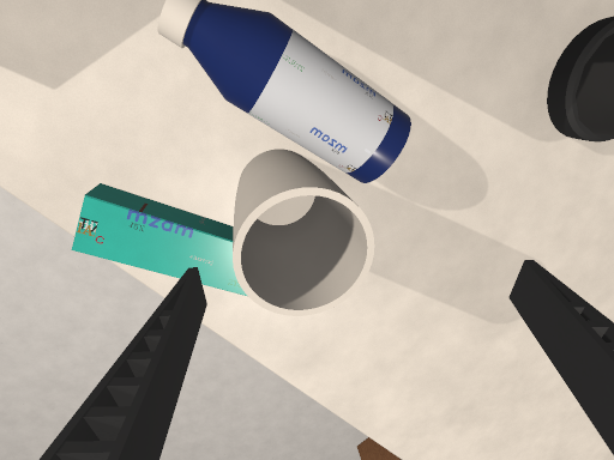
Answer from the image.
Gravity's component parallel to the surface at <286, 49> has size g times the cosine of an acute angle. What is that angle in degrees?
Approx. 60 deg.
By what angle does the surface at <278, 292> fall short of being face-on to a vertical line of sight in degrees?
Approx. 90 deg.
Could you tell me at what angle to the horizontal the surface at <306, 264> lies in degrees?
Approx. 89 deg.
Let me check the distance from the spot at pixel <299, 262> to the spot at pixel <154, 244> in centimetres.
Approx. 10.0 cm.
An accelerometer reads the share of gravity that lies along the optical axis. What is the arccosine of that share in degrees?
Approx. 26 deg.
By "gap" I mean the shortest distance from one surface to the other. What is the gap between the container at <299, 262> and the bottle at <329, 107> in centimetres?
Approx. 0.5 cm.
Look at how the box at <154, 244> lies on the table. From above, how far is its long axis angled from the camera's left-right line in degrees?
Approx. 24 deg.
